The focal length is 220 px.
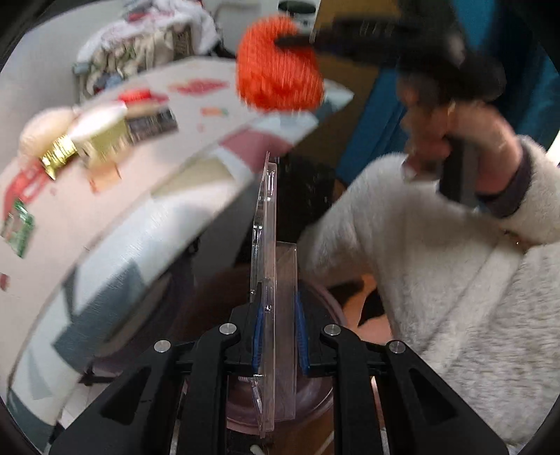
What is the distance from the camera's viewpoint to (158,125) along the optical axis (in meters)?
0.221

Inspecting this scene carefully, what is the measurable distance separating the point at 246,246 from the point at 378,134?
678mm

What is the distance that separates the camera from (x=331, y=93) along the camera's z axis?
0.422m

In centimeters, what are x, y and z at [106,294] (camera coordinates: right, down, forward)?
(-13.5, 4.8, 12.4)

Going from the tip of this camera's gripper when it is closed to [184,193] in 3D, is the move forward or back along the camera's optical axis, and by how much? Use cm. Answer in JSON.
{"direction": "forward", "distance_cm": 5.9}

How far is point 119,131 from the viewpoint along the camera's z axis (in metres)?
0.181

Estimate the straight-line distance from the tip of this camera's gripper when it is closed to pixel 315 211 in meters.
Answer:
0.799

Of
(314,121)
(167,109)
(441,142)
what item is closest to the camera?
(441,142)

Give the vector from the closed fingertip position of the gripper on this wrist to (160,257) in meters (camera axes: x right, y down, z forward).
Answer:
(-0.096, -0.014, 0.026)

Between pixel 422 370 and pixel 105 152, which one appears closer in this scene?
pixel 422 370

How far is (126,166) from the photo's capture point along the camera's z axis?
0.633 ft

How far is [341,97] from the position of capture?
16.65 inches

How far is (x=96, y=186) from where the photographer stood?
0.559ft

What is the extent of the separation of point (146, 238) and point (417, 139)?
0.244m

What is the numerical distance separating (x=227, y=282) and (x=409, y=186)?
0.303 m

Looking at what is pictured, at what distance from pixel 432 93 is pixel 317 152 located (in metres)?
0.975

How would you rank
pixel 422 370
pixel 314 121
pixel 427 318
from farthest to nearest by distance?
1. pixel 314 121
2. pixel 427 318
3. pixel 422 370

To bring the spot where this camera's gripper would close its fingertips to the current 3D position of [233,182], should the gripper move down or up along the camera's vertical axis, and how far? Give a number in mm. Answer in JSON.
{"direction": "up", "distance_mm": 86}

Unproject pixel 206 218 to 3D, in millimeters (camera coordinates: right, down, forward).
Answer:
(-66, -12, 189)

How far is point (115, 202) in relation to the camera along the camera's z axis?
165 millimetres

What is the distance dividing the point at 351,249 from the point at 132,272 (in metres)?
0.322

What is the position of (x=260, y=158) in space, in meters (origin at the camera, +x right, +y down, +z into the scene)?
(-0.021, -0.087, 0.243)

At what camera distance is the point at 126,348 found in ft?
1.059

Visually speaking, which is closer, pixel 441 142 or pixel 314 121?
pixel 441 142

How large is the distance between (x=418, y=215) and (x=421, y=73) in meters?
0.181

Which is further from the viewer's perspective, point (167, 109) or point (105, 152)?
point (167, 109)

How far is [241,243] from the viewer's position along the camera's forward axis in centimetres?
75.6
